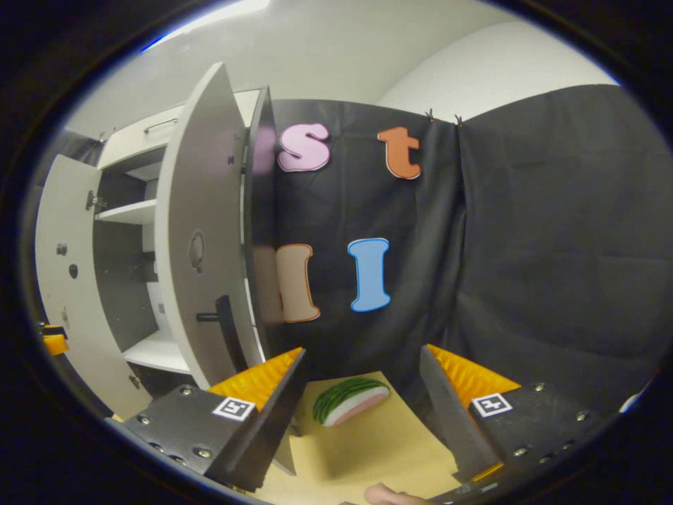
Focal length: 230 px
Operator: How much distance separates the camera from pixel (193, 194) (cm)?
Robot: 19.5 cm.
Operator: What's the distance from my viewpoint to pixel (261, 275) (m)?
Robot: 0.452 m.
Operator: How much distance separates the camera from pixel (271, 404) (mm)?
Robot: 77 mm.
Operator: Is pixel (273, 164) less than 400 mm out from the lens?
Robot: Nope.
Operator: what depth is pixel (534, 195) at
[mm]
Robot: 534 mm.
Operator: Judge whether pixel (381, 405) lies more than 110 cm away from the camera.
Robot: Nope.
